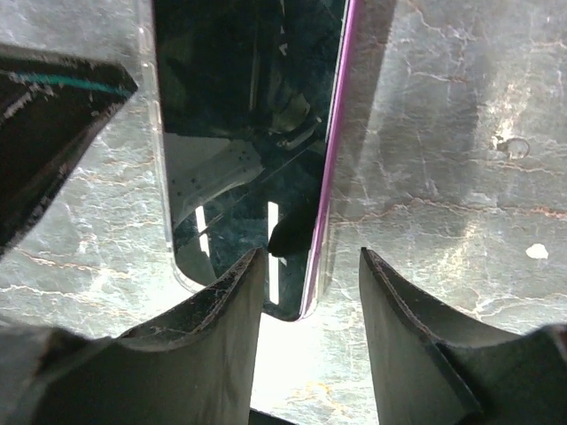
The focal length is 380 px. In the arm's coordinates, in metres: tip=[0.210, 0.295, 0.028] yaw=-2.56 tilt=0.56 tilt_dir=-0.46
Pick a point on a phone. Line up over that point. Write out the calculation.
Phone: pixel (251, 53)
Spot straight below the gripper: (320, 243)
Gap right in the image ~ -0.025 m
Gap up in the image ~ 0.074 m
Image right, in the arm's axes = (cos(yaw), sin(yaw)) = (cos(-2.56), sin(-2.56)) = (-0.836, -0.549)
Image up, in the arm's axes = (-sin(yaw), cos(yaw)) = (0.549, -0.836)
Move = gap right * image right + gap up * image up = -0.025 * (-0.836, -0.549) + 0.074 * (0.549, -0.836) = (0.062, -0.048) m
Goal = tip + move = (0.210, 0.295) + (0.062, -0.048) = (0.272, 0.247) m
Distance to move = sqrt(0.062**2 + (-0.048)**2) = 0.078 m
Lined up to begin with (within 0.02 m)? 0.078 >= 0.02, so no
